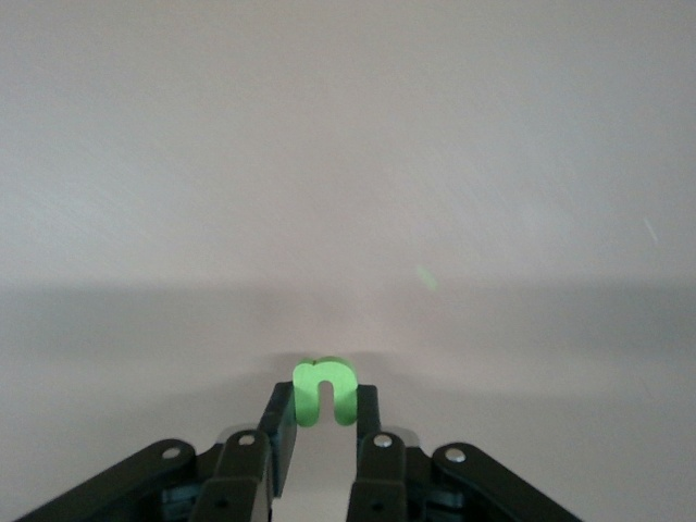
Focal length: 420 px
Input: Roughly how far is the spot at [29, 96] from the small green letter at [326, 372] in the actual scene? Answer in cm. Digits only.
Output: 16.7
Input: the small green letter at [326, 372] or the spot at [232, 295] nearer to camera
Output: small green letter at [326, 372]
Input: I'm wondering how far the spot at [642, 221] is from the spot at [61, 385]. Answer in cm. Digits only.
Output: 26.0
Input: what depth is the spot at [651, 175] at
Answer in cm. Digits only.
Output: 18.1
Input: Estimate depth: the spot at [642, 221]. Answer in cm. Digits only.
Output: 18.2
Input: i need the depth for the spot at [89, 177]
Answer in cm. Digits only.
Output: 17.6
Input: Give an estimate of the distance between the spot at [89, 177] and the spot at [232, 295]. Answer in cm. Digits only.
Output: 7.7
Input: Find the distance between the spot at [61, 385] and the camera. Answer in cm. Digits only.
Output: 17.8
